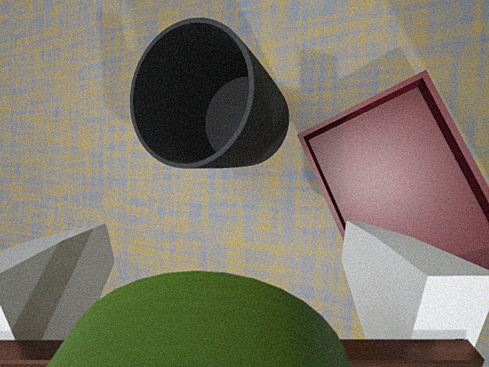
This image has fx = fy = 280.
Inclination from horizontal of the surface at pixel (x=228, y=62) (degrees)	86
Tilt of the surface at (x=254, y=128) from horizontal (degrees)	88
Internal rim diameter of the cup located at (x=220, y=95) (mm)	52
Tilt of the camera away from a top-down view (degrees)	24
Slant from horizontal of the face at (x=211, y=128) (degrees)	0
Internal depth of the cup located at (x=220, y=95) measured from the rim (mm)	52
